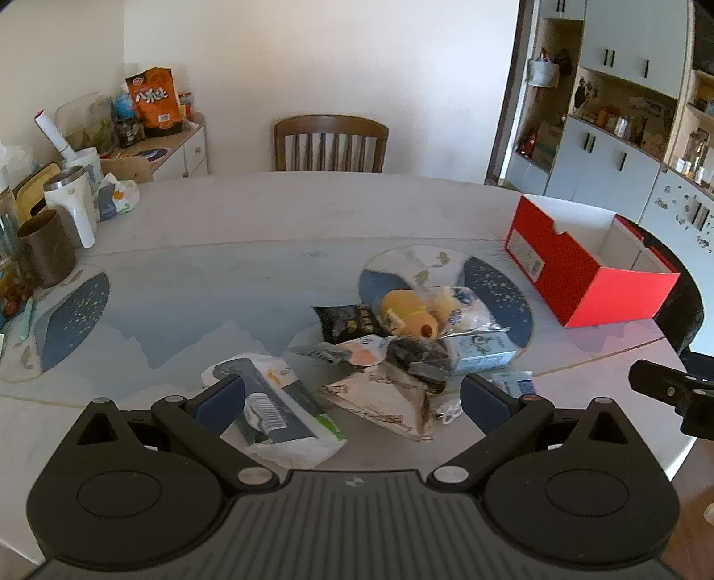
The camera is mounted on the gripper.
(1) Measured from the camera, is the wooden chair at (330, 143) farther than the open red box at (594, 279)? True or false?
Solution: True
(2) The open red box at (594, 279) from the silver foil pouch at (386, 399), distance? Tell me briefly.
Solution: About 313mm apart.
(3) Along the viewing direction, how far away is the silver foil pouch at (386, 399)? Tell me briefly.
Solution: About 257mm from the camera.
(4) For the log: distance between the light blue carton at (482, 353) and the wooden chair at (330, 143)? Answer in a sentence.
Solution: That's roughly 1202mm.
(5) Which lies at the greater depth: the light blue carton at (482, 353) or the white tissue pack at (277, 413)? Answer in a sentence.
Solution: The light blue carton, it's more distant.
